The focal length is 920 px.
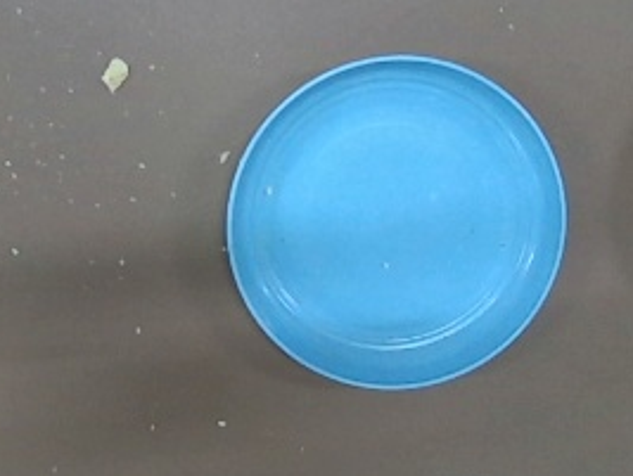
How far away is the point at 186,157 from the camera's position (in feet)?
1.789

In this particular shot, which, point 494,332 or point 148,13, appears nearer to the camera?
point 148,13

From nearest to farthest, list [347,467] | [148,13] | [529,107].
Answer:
[148,13]
[529,107]
[347,467]

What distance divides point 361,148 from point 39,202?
0.196m

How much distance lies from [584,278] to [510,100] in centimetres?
12.8

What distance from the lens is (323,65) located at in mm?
542

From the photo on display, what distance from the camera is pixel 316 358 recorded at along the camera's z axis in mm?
562

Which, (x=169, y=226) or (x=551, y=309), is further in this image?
(x=551, y=309)

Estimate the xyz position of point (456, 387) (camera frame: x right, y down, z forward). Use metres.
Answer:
(0.086, 0.092, 0.593)

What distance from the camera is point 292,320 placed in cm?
56.3

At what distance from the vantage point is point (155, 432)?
1.904ft

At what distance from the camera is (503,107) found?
21.20 inches

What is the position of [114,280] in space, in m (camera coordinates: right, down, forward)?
(-0.123, 0.026, 0.557)

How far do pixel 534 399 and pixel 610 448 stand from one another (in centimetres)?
6.0

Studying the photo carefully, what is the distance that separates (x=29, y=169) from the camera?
53.7 centimetres

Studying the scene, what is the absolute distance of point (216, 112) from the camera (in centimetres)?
54.1

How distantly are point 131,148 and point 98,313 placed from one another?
105 mm

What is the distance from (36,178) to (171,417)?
6.73 inches

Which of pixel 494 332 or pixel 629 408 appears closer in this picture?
pixel 494 332

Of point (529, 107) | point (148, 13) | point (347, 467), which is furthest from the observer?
point (347, 467)

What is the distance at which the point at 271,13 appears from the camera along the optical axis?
0.532 m

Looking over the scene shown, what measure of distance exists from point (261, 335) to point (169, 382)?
6.5 cm

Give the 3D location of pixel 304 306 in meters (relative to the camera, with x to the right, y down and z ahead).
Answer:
(-0.008, 0.041, 0.565)
